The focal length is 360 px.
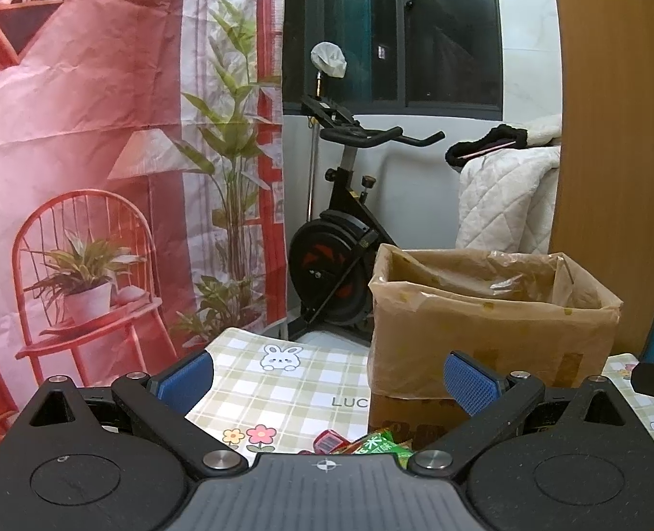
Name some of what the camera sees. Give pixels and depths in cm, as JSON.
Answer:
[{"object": "black exercise bike", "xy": [349, 242], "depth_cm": 145.2}, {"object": "green snack packet", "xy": [381, 444], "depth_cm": 32.9}, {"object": "white quilted blanket", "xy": [503, 199], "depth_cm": 87.8}, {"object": "translucent tan plastic bag", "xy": [494, 324], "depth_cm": 33.7}, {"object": "small red packet", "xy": [328, 439], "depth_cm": 43.5}]

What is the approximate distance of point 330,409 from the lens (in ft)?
1.663

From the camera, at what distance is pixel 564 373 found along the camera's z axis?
1.109 feet

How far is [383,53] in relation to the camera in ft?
5.433

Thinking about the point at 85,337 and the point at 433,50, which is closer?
the point at 85,337

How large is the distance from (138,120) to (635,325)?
1.354m

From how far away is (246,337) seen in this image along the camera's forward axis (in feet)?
2.337

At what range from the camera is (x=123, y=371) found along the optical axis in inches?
36.04

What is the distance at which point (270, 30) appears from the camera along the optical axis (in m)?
1.043

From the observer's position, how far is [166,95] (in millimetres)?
841

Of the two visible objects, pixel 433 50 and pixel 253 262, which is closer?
pixel 253 262

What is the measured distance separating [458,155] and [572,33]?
0.645m

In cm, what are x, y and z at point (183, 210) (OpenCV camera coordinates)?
(-42.1, -16.2, 99.0)

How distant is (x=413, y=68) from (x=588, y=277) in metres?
1.542

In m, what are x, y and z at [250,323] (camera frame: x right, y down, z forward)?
(-0.282, 0.212, 1.300)

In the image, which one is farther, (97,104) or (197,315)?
(197,315)

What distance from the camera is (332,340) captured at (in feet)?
5.479

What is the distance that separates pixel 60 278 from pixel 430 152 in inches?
56.97
